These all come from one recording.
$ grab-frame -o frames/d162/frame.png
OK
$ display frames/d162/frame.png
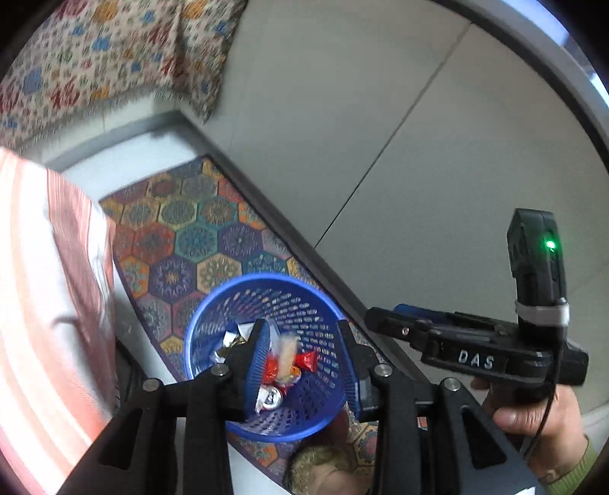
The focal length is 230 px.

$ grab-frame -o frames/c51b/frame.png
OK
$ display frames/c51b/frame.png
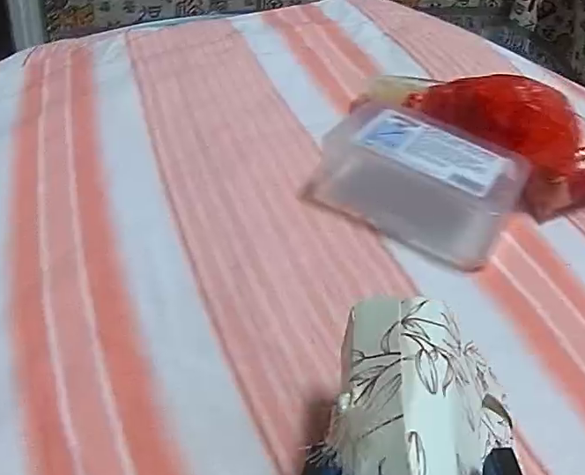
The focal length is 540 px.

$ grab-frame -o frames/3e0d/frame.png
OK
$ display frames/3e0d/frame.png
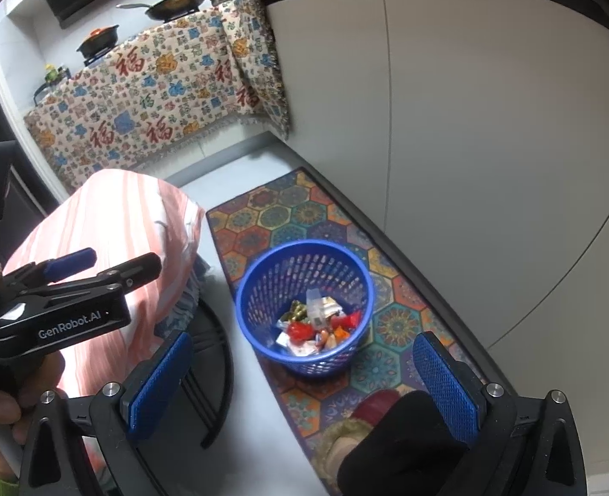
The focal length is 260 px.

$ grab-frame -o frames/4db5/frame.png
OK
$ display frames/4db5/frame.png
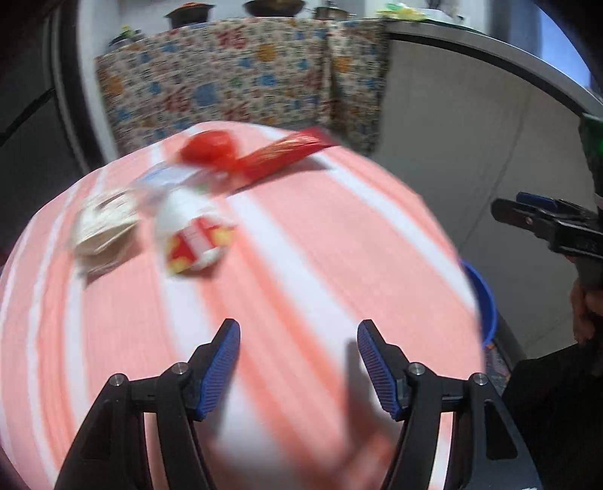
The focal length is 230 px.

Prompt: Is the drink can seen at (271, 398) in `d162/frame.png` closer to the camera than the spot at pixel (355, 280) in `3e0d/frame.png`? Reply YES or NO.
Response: YES

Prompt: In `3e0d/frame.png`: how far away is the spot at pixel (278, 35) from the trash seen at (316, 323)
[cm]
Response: 88.5

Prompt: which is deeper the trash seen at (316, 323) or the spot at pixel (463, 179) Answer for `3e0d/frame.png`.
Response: trash seen at (316, 323)

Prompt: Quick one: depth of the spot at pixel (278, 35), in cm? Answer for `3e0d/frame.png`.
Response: 64.1

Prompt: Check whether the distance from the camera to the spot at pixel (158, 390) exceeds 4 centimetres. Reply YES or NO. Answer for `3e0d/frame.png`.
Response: YES

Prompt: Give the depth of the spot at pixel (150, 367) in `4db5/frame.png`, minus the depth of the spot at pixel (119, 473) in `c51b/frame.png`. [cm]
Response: -5.1

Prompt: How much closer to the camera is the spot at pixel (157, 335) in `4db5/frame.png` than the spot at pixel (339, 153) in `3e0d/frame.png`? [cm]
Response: 62.6

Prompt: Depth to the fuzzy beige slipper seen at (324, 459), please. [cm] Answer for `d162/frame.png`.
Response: 37.4

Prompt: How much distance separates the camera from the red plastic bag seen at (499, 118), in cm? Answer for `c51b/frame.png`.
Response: 24.6

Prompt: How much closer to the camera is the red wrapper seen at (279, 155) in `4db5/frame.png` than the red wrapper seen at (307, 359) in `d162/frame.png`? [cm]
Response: 24.4

